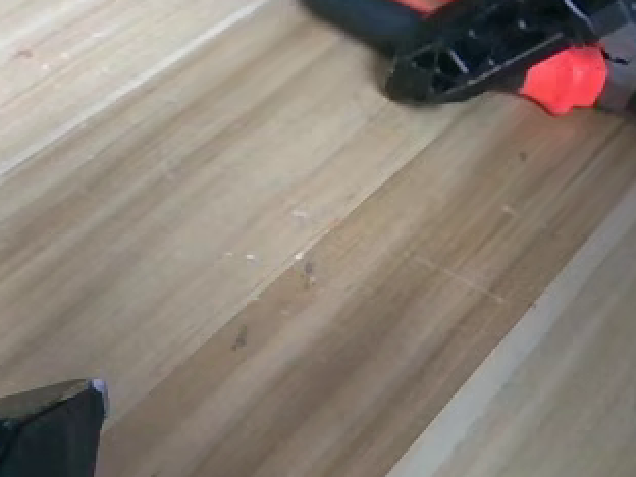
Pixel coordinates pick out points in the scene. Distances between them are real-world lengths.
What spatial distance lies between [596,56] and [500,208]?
0.061 meters

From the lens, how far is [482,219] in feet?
0.793

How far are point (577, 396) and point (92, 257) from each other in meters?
0.135

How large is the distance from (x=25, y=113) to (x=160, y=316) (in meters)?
0.081

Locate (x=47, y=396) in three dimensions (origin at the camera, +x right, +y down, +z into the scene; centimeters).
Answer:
(-3.2, 1.9, 9.5)

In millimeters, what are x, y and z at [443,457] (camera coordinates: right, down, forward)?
(31, 54, 195)

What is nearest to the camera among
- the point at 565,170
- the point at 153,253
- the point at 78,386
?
the point at 78,386

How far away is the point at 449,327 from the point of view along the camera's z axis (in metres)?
0.218

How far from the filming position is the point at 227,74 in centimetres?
26.4

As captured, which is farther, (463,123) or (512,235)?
(463,123)

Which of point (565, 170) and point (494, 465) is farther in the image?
point (565, 170)

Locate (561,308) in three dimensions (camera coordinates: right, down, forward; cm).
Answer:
(6.8, 2.0, 22.6)

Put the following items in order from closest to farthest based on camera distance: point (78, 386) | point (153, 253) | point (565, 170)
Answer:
point (78, 386) < point (153, 253) < point (565, 170)

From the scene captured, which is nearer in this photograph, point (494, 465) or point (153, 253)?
point (494, 465)

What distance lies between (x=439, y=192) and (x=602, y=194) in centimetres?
5.2

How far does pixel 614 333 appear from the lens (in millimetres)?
223

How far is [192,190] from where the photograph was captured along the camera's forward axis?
235 millimetres

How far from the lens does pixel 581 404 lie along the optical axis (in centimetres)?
20.9

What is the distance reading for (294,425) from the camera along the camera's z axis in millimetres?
196

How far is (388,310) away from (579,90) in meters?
0.103

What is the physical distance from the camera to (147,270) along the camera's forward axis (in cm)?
21.7

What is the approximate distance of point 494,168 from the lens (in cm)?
25.4

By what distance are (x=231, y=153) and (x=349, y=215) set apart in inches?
1.59
